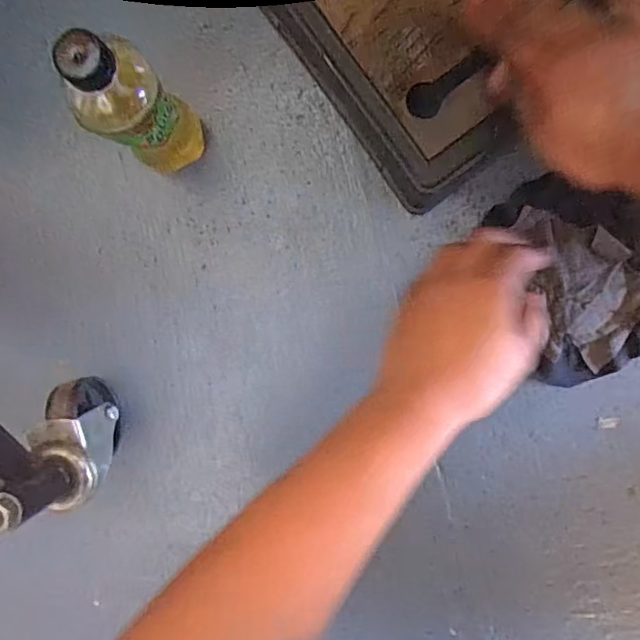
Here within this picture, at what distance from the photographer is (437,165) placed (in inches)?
15.67

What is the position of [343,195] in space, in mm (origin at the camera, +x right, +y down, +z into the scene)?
(19, -104, 448)

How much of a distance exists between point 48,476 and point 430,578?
1.058 feet

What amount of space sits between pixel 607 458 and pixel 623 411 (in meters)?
0.04

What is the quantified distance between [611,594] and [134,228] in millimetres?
511

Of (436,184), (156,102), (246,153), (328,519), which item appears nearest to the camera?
(328,519)

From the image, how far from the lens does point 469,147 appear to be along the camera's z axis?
0.40 m

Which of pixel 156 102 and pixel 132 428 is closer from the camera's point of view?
pixel 156 102

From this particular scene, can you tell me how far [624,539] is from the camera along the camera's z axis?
45.2cm

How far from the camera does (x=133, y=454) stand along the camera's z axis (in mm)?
474

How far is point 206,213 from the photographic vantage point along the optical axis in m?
0.45

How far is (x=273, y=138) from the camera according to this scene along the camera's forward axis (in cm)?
44.8

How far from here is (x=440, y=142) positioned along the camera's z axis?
39.4 cm

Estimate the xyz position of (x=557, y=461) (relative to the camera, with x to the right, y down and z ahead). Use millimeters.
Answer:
(201, 119, 451)

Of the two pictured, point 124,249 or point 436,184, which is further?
point 124,249

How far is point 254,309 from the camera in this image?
0.46 m

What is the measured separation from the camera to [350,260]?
452mm

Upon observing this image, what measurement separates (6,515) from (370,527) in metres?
0.22

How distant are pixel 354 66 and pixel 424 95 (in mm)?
56

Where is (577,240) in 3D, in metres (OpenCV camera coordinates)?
(0.204, -0.063, 0.424)

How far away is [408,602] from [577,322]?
0.921 ft

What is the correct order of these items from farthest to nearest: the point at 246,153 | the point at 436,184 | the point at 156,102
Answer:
the point at 246,153, the point at 436,184, the point at 156,102

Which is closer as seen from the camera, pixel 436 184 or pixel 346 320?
pixel 436 184
